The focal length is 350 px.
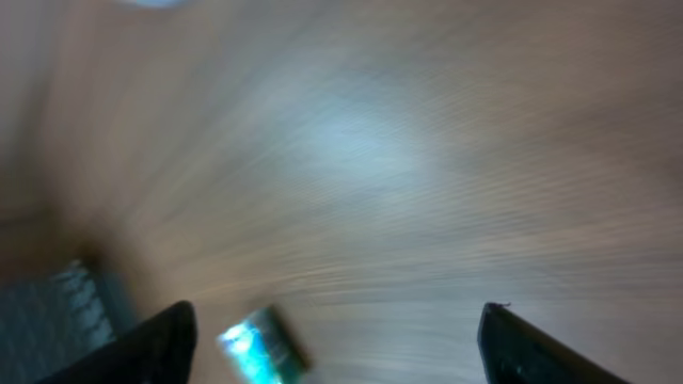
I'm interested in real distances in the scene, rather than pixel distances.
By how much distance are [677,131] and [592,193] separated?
0.032 m

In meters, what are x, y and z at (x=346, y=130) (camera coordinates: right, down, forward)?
(0.005, -0.035, 0.198)

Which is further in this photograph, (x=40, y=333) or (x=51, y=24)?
(x=40, y=333)

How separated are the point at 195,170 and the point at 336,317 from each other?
0.173 meters

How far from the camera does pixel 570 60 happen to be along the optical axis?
12.9cm

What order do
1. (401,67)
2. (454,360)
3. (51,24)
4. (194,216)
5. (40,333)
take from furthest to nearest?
(40,333), (51,24), (194,216), (454,360), (401,67)

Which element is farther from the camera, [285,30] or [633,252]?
[285,30]

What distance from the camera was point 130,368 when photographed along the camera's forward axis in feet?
0.215

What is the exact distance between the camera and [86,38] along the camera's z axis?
0.350 meters

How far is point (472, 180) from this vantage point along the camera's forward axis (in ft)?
0.538

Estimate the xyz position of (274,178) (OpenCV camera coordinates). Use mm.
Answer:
(-45, -9, 245)

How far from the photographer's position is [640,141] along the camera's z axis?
12.4cm

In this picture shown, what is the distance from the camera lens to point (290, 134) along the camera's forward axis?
22.4cm

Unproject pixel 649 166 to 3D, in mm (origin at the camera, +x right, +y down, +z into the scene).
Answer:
(113, -9, 125)

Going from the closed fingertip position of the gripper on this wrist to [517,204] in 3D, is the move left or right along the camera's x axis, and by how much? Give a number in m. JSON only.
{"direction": "right", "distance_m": 0.081}

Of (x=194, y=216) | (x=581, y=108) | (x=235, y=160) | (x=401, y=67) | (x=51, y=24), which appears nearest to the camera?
(x=581, y=108)

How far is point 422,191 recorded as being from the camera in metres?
0.181

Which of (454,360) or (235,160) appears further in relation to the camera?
(235,160)

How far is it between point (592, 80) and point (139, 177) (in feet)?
1.303

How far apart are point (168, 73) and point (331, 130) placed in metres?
0.170

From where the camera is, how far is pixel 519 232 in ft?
0.520

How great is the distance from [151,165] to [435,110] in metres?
0.300

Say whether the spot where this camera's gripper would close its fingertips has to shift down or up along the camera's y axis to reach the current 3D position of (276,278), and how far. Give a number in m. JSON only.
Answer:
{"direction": "down", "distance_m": 0.036}

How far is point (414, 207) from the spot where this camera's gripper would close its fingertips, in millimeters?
104

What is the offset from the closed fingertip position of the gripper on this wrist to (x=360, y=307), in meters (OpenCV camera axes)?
(0.015, 0.044, 0.139)

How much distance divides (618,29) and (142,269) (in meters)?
0.509

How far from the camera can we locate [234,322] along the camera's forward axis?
1.129ft
